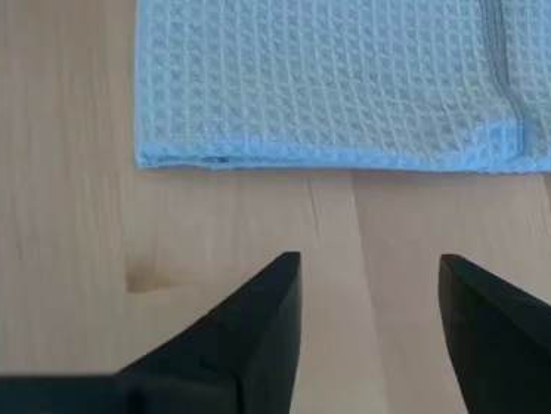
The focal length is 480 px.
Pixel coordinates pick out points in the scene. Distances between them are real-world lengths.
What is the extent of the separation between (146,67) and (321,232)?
97 mm

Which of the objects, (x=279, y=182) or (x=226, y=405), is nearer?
(x=226, y=405)

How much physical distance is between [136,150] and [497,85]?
161mm

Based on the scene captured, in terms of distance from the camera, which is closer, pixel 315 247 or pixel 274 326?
pixel 274 326

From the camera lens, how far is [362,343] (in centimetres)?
19.7

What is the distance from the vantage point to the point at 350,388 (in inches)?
7.65

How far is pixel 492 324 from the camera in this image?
8.1 centimetres

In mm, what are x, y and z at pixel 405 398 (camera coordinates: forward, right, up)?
(195, 54, -79)

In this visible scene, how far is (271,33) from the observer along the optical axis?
209mm

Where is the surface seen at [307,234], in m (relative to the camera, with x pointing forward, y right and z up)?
(0.200, 0.014, -0.011)

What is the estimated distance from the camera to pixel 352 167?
0.672ft

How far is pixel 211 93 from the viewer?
196mm

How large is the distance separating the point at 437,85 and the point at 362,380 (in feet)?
0.434

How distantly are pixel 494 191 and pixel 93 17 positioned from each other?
0.617ft

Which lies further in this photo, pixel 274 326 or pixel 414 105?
pixel 414 105

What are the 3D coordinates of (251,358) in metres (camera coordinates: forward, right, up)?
(0.062, -0.003, -0.019)

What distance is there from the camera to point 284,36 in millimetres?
209

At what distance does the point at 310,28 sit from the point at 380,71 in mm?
36

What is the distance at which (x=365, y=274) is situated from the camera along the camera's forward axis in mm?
200

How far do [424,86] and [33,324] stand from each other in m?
0.185

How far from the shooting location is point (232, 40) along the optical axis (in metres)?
0.205
